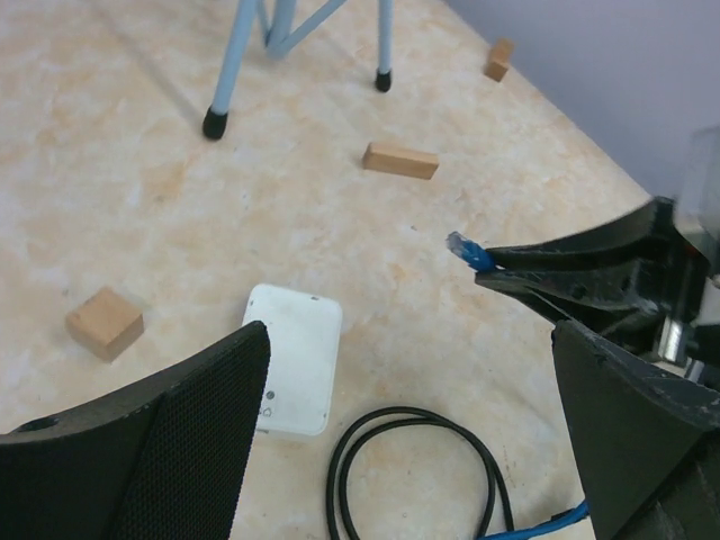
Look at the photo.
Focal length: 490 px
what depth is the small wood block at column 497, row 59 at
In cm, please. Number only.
68.8
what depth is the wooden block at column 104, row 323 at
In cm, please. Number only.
29.4
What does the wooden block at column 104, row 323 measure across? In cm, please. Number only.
3.7
